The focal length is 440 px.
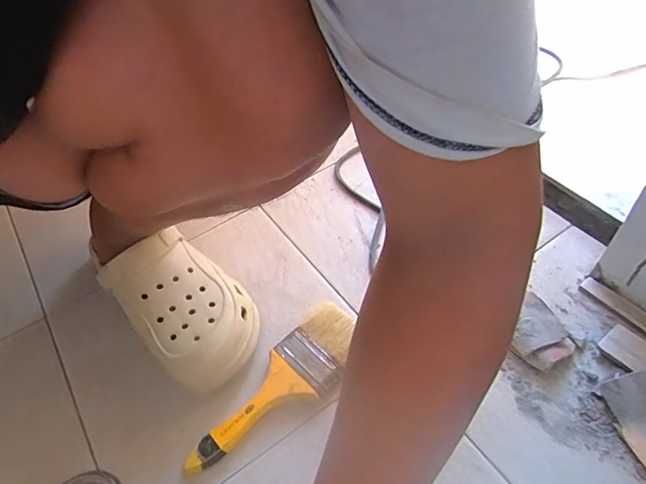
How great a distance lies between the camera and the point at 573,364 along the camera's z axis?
16.83 inches

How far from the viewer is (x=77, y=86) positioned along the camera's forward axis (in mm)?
197

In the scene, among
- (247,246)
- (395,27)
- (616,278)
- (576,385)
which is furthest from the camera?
(247,246)

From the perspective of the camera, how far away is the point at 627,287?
0.45 metres

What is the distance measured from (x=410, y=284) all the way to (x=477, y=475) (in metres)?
0.25

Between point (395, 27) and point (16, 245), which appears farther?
point (16, 245)

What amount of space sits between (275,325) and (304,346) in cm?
5.6

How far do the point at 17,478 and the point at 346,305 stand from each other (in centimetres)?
36.4

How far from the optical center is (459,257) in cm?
22.6

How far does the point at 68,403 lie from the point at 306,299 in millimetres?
274

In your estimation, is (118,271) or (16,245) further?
(16,245)

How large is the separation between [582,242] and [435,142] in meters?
0.45

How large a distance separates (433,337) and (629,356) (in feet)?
0.98

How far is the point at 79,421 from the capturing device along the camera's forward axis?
45.7 cm

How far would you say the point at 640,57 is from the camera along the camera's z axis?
0.59 meters

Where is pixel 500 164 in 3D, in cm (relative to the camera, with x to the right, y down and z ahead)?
(8.2, -3.5, 20.2)

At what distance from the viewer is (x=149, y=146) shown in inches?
8.53

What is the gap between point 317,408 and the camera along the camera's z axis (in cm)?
42.6

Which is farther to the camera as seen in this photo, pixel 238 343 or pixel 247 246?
pixel 247 246

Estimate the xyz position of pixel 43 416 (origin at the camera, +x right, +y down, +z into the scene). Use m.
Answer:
(-0.291, 0.183, 0.466)

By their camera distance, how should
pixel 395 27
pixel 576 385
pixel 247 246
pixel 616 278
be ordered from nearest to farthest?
pixel 395 27, pixel 576 385, pixel 616 278, pixel 247 246

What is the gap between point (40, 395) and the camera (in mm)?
482

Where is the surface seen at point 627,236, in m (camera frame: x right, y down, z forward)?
(0.308, -0.005, 0.439)
